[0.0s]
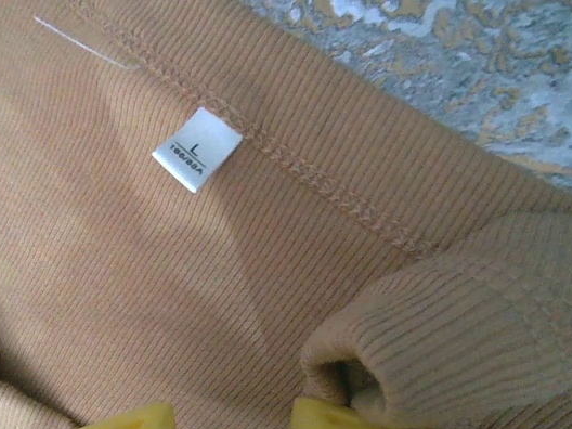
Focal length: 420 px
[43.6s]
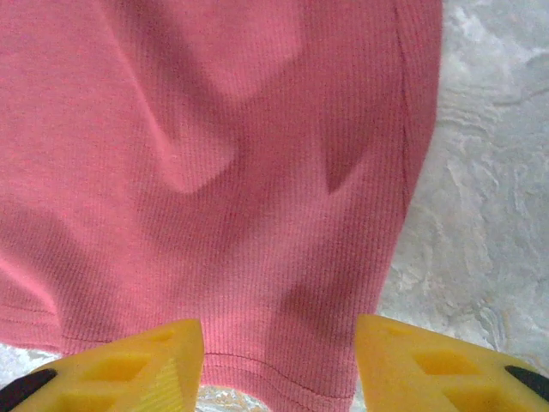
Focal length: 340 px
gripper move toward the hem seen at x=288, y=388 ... Right: 0.4 cm, down: 4.1 cm, forward: 1.3 cm
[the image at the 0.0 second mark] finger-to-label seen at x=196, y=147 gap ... 6.0 cm
